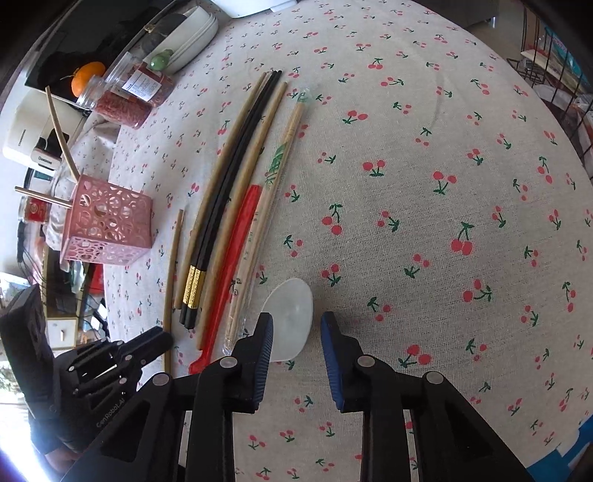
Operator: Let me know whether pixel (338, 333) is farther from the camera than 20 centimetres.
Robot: No.
